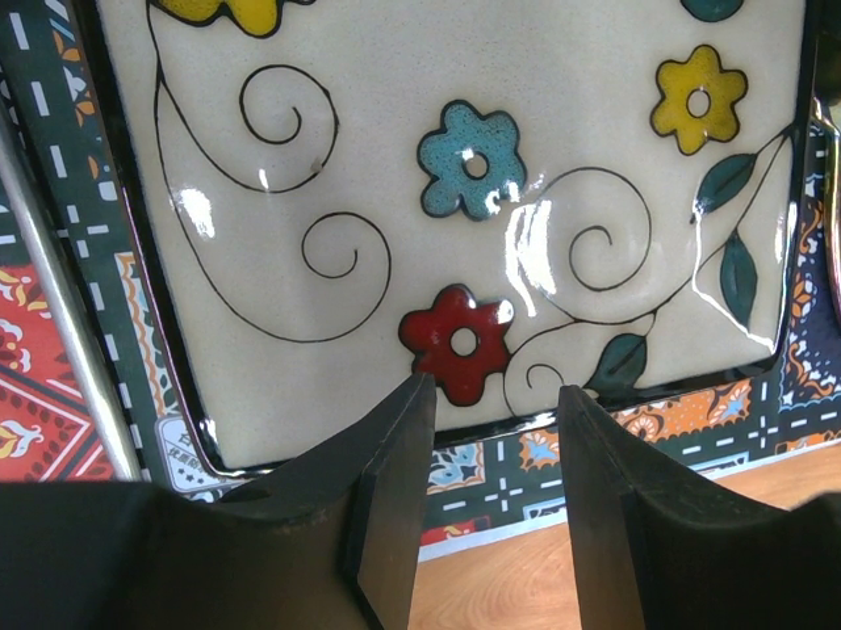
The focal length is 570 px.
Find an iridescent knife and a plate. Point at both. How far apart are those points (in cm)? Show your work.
Iridescent knife: pixel (836, 97), depth ≈ 20.8 cm
Plate: pixel (460, 190), depth ≈ 17.7 cm
Difference in the image plane ≈ 14.4 cm
Depth difference = 20.8 − 17.7 = 3.1 cm
Total distance = √(difference in the image plane² + depth difference²) = √(14.4² + 3.1²) = 14.7 cm
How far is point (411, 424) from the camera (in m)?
0.111
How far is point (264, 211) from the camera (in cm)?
16.2
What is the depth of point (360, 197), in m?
0.170
